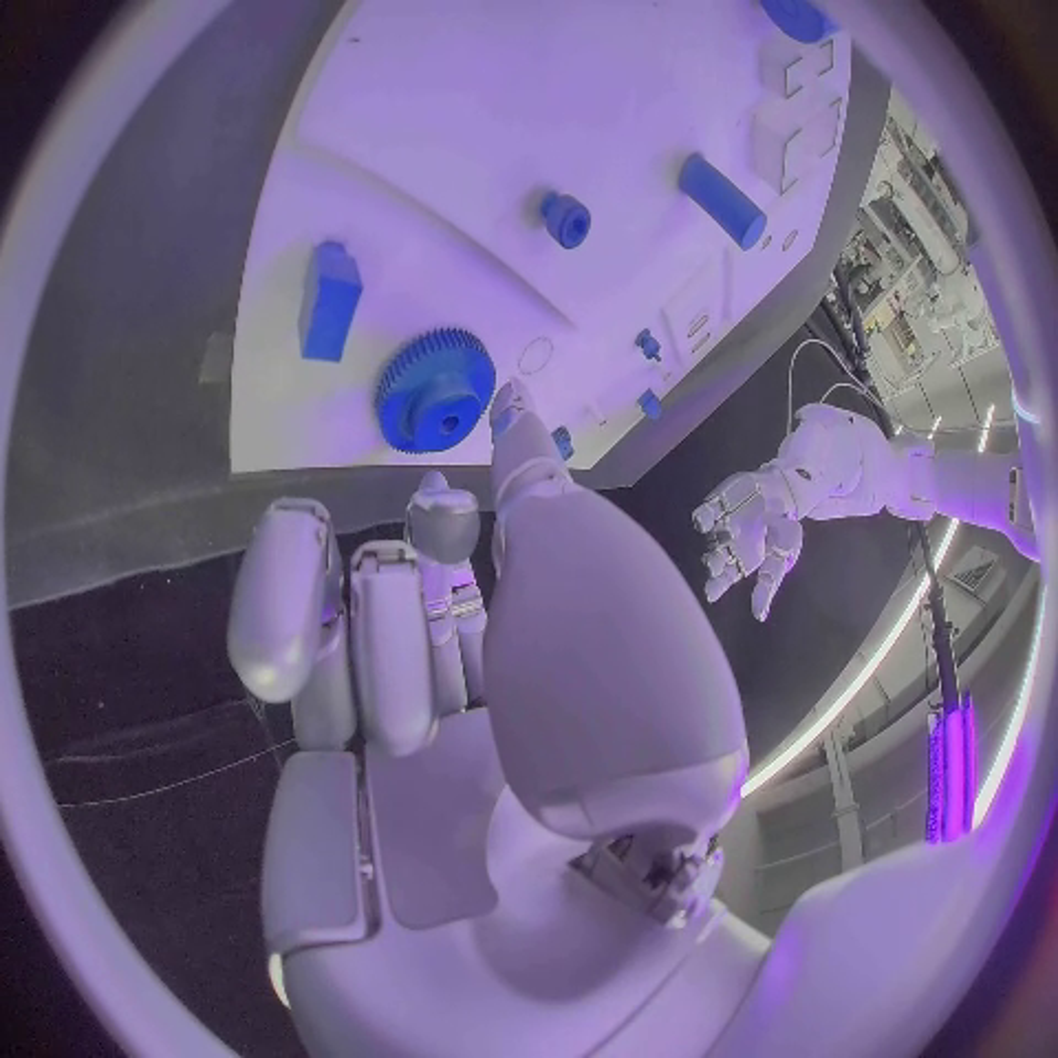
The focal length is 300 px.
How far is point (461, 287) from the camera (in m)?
0.102
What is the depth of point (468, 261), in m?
0.093
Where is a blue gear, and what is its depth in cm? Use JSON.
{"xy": [435, 391], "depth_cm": 11.9}
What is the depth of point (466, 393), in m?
0.125
